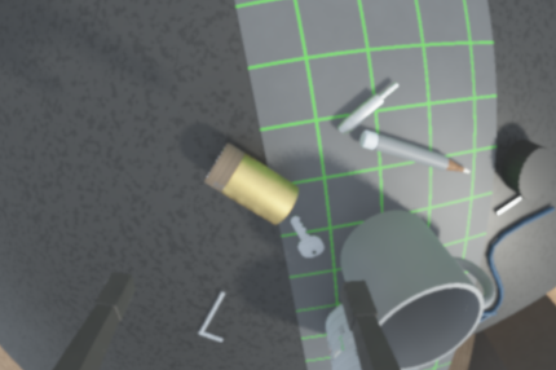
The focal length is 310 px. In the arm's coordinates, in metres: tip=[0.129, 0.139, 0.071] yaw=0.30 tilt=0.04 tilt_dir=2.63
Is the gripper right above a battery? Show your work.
Battery: pixel (252, 184)
Going straight down, the gripper lands at: (251, 189)
Error right in the image ~ 0.001 m
Error up in the image ~ 0.003 m
Image right, in the arm's axes = (cos(yaw), sin(yaw)) = (cos(0.30), sin(0.30)) = (0.955, 0.296)
Image up, in the arm's axes = (-sin(yaw), cos(yaw)) = (-0.296, 0.955)
Move = error right * image right + error up * image up = 0.001 * (0.955, 0.296) + 0.003 * (-0.296, 0.955) = (0.000, 0.003) m
Target = tip + move = (0.129, 0.139) + (0.000, 0.003) = (0.129, 0.142) m
Length of the move = sqrt(0.000**2 + 0.003**2) = 0.003 m
Lined up (within 0.02 m)? 0.003 < 0.02, so yes
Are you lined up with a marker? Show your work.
Marker: pixel (409, 152)
Going straight down, the gripper lands at: (251, 189)
Error right in the image ~ 0.117 m
Error up in the image ~ 0.023 m
Image right, in the arm's axes = (cos(yaw), sin(yaw)) = (cos(0.30), sin(0.30)) = (0.955, 0.296)
Image up, in the arm's axes = (-sin(yaw), cos(yaw)) = (-0.296, 0.955)
Move = error right * image right + error up * image up = 0.117 * (0.955, 0.296) + 0.023 * (-0.296, 0.955) = (0.105, 0.057) m
Target = tip + move = (0.129, 0.139) + (0.105, 0.057) = (0.234, 0.196) m
Length of the move = sqrt(0.105**2 + 0.057**2) = 0.119 m
Lined up (within 0.02 m)? 0.119 >= 0.02, so no
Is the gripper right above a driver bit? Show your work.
Driver bit: pixel (507, 205)
Going straight down, the gripper lands at: (251, 189)
Error right in the image ~ 0.249 m
Error up in the image ~ -0.028 m
Image right, in the arm's axes = (cos(yaw), sin(yaw)) = (cos(0.30), sin(0.30)) = (0.955, 0.296)
Image up, in the arm's axes = (-sin(yaw), cos(yaw)) = (-0.296, 0.955)
Move = error right * image right + error up * image up = 0.249 * (0.955, 0.296) + (-0.028) * (-0.296, 0.955) = (0.246, 0.047) m
Target = tip + move = (0.129, 0.139) + (0.246, 0.047) = (0.375, 0.186) m
Length of the move = sqrt(0.246**2 + 0.047**2) = 0.250 m
Lined up (within 0.02 m)? 0.250 >= 0.02, so no
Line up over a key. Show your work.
Key: pixel (307, 239)
Going straight down, the gripper lands at: (251, 189)
Error right in the image ~ 0.045 m
Error up in the image ~ -0.058 m
Image right, in the arm's axes = (cos(yaw), sin(yaw)) = (cos(0.30), sin(0.30)) = (0.955, 0.296)
Image up, in the arm's axes = (-sin(yaw), cos(yaw)) = (-0.296, 0.955)
Move = error right * image right + error up * image up = 0.045 * (0.955, 0.296) + (-0.058) * (-0.296, 0.955) = (0.060, -0.042) m
Target = tip + move = (0.129, 0.139) + (0.060, -0.042) = (0.189, 0.097) m
Length of the move = sqrt(0.060**2 + (-0.042)**2) = 0.073 m
Lined up already (within 0.02 m)? 0.073 >= 0.02, so no
